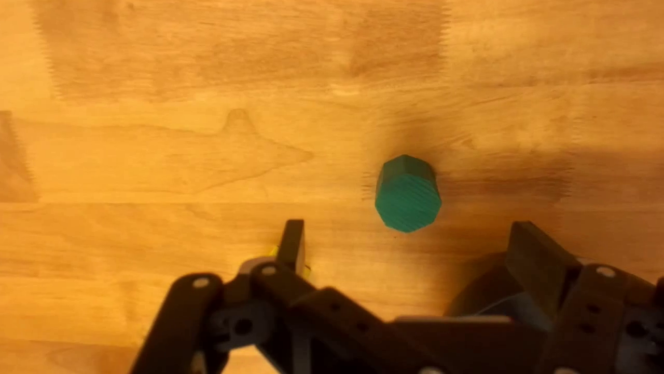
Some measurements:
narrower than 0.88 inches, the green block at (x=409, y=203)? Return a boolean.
False
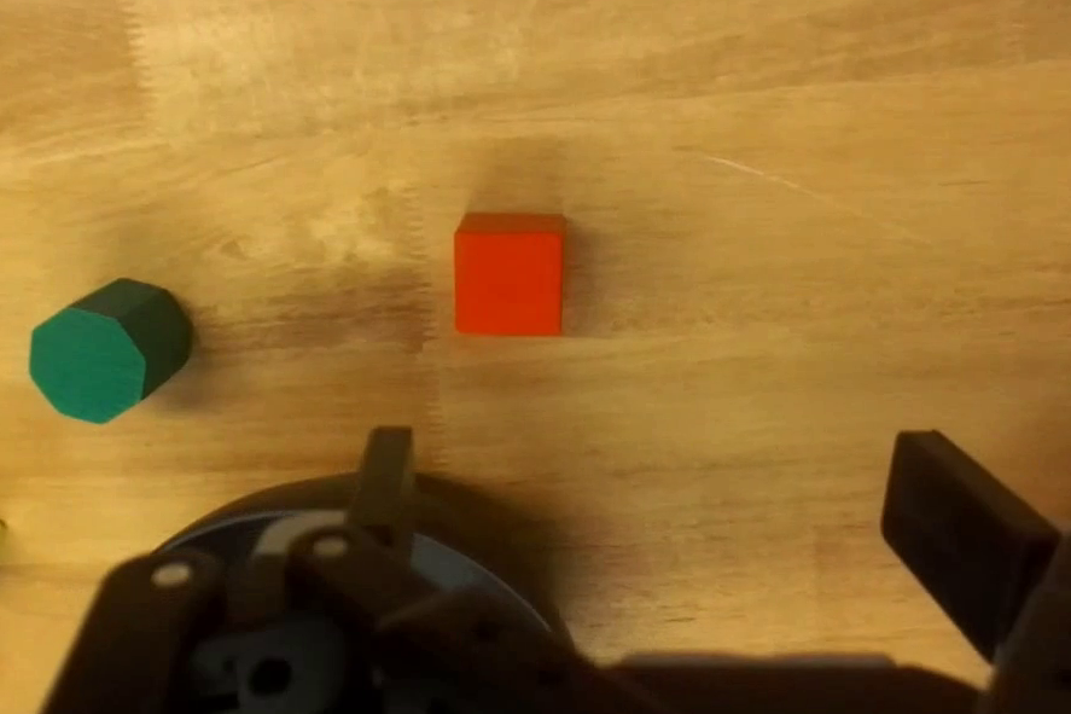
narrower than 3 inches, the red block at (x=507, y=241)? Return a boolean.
True
